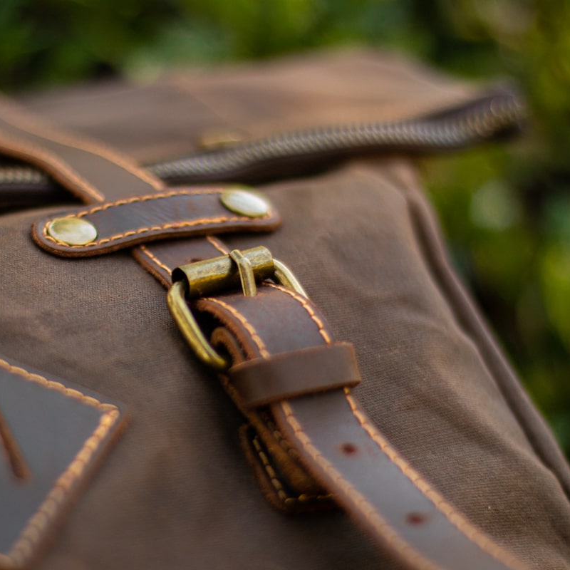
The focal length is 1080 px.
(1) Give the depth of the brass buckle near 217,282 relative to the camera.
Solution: 0.267m.
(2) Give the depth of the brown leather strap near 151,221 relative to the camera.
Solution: 0.280m.
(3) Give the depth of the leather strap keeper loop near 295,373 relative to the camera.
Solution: 0.246m.
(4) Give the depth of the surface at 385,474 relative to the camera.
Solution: 0.242m.
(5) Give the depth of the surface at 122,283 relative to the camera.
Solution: 0.268m.
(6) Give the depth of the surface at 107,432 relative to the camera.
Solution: 0.237m.
